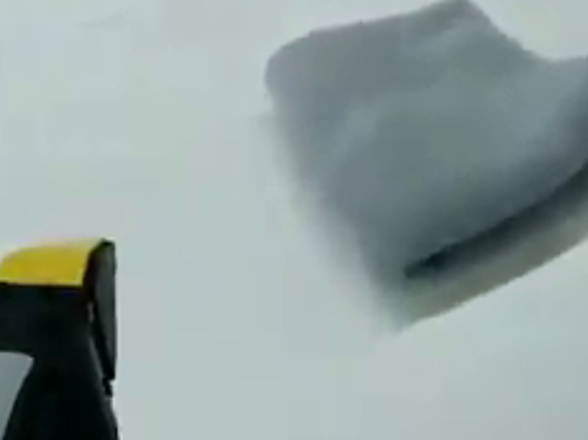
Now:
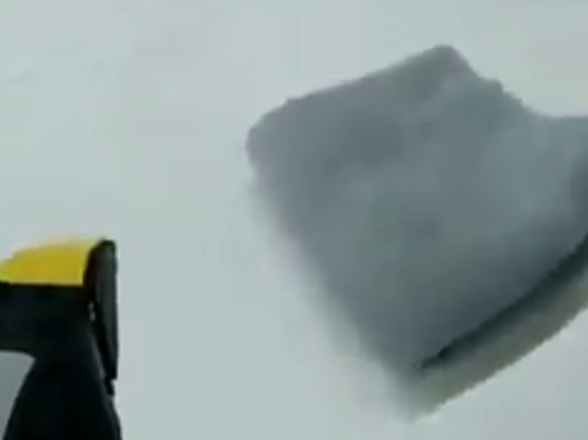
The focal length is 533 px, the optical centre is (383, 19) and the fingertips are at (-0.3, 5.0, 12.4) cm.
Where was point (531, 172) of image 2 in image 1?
[533, 105]
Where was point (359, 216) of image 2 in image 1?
[363, 134]
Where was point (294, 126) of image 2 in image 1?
[311, 56]
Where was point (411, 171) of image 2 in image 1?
[418, 98]
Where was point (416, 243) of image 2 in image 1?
[416, 161]
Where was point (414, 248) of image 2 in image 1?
[413, 165]
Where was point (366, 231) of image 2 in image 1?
[368, 147]
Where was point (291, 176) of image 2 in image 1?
[302, 99]
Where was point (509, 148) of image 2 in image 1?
[513, 83]
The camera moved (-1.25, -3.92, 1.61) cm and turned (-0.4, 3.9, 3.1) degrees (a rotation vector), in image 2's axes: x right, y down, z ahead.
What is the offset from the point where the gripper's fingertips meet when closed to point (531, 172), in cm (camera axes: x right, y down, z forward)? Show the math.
In image 1: (533, 105)
Lens distortion: too large to triangulate
Depth ~ 25.7 cm
Right of the camera ~ 7.5 cm
Down from the camera ~ 7.9 cm
Offset = (right, down, depth) - fingertips = (7.5, 7.9, 25.7) - (-0.3, 5.0, 12.4) = (7.8, 2.9, 13.3) cm
Would closing now pinch that exact spot? no
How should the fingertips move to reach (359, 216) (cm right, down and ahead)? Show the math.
In image 1: (363, 134)
Lens distortion: too large to triangulate
Depth ~ 24.7 cm
Right of the camera ~ -1.2 cm
Down from the camera ~ 9.6 cm
Offset = (right, down, depth) - fingertips = (-1.2, 9.6, 24.7) - (-0.3, 5.0, 12.4) = (-0.9, 4.6, 12.3) cm
Would closing now pinch that exact spot? no
